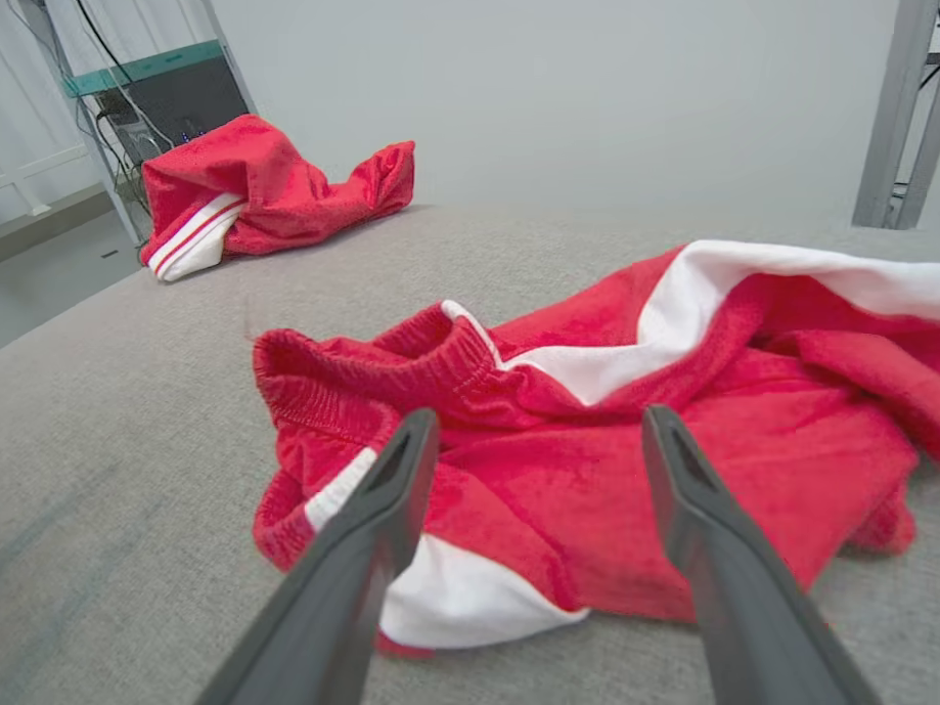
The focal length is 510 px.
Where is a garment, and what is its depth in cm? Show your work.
Position in the image: (244, 200)
Endpoints: (254, 115), (289, 248)
Size in the image = √((289 - 254)² + (248 - 115)²) = 138 px
Physical size ≈ 10.9 cm
Depth = focal length · physical size / size in the image = 510 · 10.9 / 138 = 40.3 cm
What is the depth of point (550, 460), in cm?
14.3
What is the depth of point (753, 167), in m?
0.57
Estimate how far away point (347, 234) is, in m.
0.41
